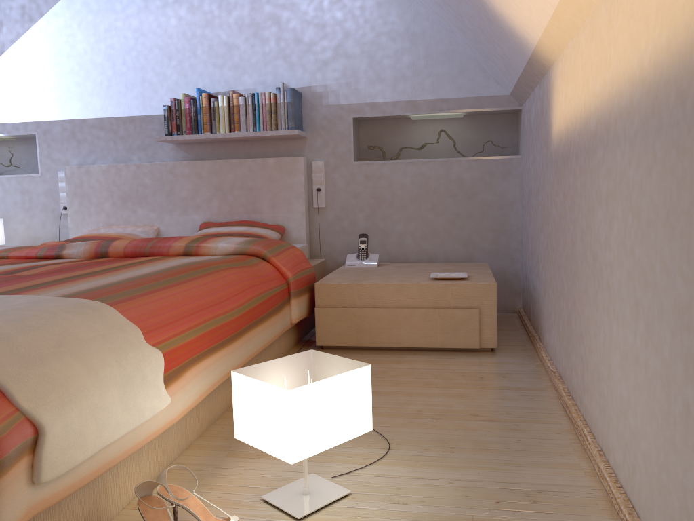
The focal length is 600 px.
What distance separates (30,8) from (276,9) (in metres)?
1.72

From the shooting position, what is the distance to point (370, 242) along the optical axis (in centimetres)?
379

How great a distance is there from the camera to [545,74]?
2.57 metres

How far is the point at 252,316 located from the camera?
2223 mm

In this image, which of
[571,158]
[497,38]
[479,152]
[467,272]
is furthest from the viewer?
[479,152]

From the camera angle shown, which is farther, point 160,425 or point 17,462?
point 160,425

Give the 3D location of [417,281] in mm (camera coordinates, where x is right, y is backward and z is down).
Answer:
(341, -2890, 99)

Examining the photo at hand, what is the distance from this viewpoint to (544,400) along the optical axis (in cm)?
214

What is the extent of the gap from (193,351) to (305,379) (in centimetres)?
35

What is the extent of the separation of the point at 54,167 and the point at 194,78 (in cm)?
118

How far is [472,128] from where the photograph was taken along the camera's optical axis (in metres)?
3.89

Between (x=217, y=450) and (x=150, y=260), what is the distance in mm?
1032

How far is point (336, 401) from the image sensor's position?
1402mm

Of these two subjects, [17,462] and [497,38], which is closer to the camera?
[17,462]

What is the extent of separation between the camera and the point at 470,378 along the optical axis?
2426 millimetres

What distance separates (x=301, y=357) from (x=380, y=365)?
1.08 metres

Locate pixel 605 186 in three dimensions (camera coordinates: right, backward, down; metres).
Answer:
(0.67, -1.55, -0.19)

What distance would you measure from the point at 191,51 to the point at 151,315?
271 cm

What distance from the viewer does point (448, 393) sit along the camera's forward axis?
225cm

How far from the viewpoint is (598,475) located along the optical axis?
1.55m

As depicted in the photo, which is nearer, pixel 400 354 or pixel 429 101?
pixel 400 354

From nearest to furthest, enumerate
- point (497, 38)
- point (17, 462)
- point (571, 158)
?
1. point (17, 462)
2. point (571, 158)
3. point (497, 38)

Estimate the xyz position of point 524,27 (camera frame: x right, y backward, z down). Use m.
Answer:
(0.68, -2.29, -0.89)
